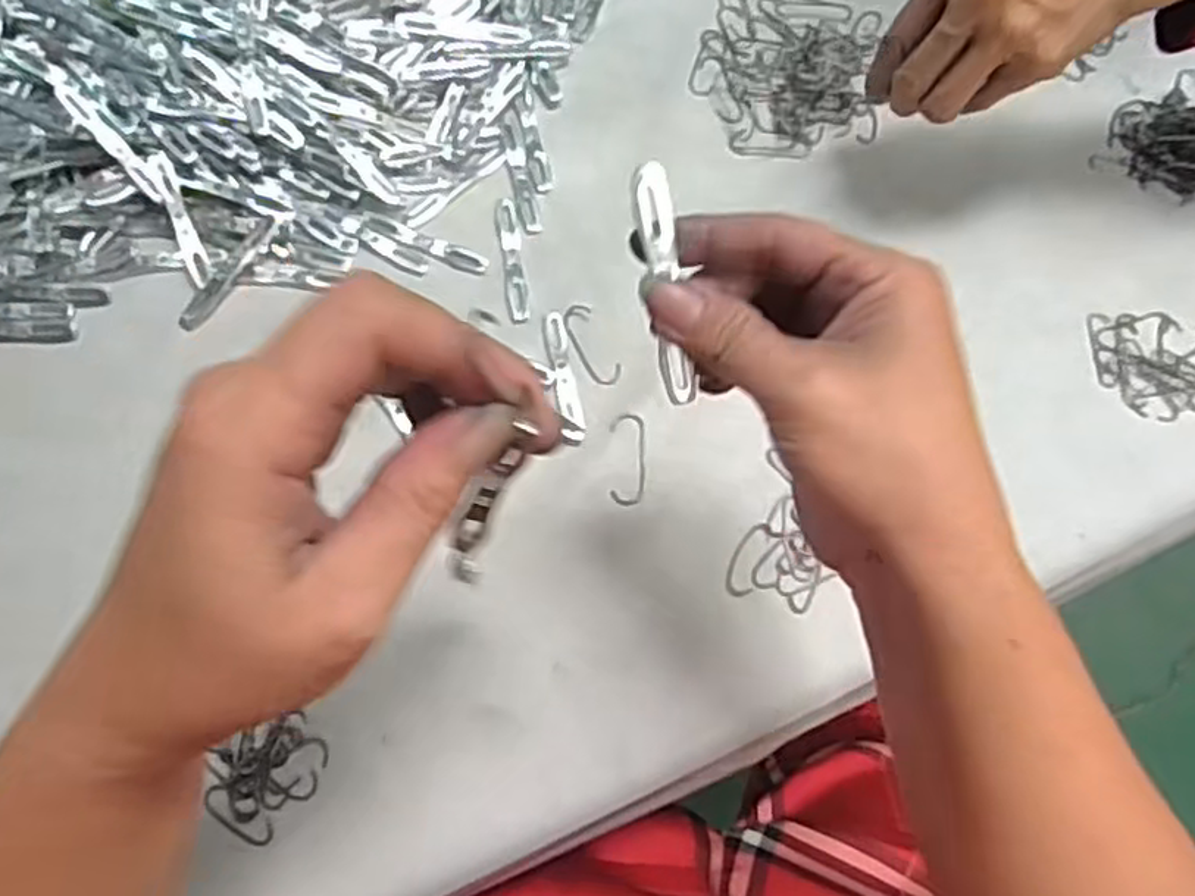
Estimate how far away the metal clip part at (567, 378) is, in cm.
45.4
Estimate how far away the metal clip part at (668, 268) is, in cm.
27.6
